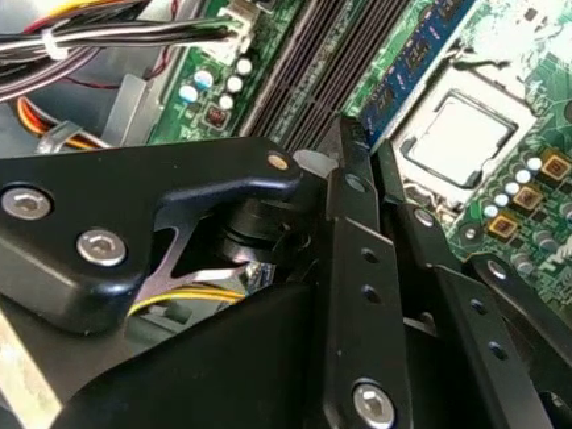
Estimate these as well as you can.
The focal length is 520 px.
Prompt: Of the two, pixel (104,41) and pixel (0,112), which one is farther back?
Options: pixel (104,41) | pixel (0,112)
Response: pixel (0,112)

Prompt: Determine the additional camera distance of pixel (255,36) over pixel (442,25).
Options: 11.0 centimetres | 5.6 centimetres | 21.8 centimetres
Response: 5.6 centimetres

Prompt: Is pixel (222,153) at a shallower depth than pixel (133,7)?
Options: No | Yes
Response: Yes

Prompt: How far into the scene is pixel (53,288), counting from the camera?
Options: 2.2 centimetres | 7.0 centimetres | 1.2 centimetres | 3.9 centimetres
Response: 7.0 centimetres

